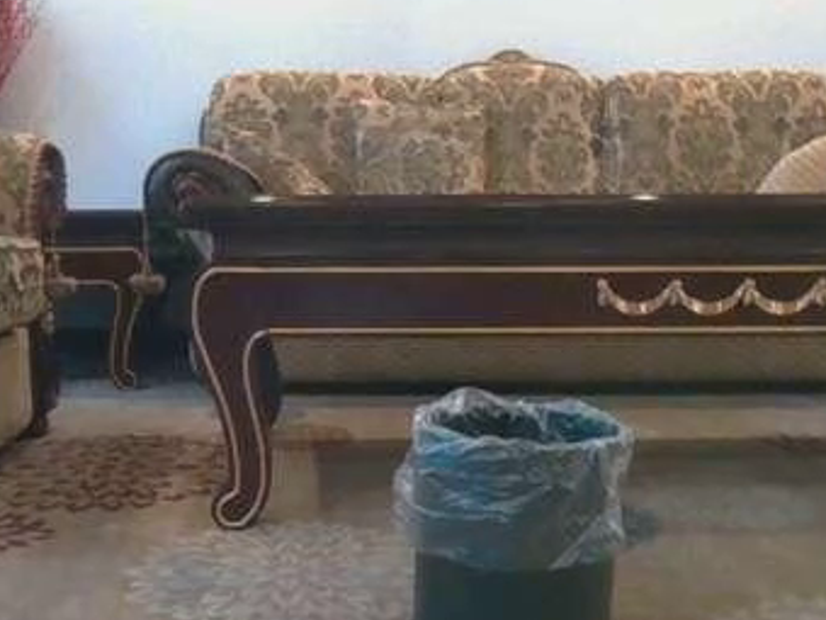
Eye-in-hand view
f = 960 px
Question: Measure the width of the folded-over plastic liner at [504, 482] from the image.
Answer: 21.9 cm.

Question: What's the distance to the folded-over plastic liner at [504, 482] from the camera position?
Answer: 94.1 cm.

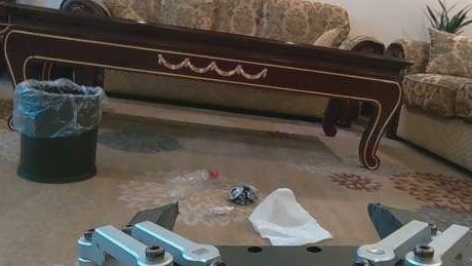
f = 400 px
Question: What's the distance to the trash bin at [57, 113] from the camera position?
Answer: 112.3 cm.

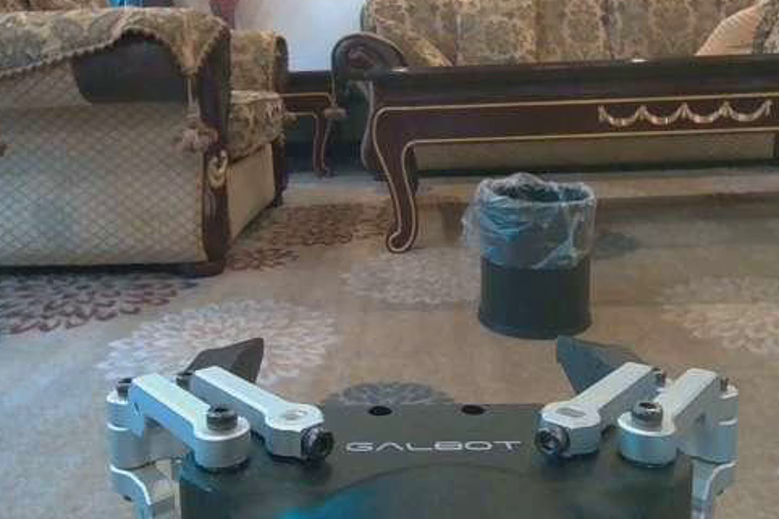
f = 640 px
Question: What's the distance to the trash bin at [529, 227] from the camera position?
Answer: 116.5 cm.

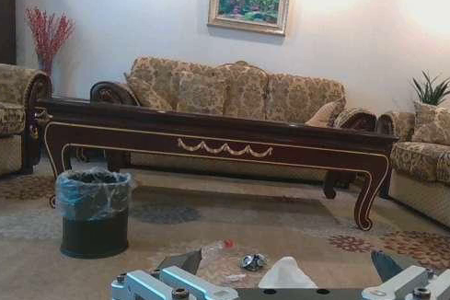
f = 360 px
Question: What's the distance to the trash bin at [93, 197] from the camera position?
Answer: 118.5 cm.

